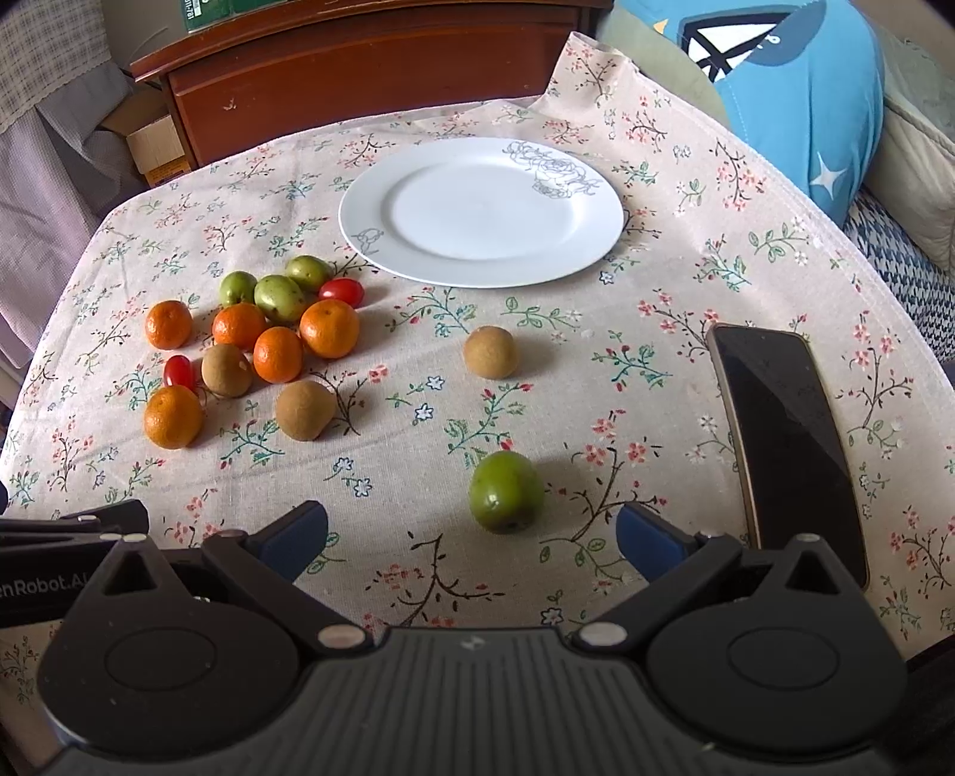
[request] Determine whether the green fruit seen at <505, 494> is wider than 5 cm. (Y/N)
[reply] N.
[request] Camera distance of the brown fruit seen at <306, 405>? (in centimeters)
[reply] 19.5 cm.
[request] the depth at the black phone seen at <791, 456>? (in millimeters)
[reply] 184 mm.
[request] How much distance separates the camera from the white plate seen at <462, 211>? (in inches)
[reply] 12.0 in.
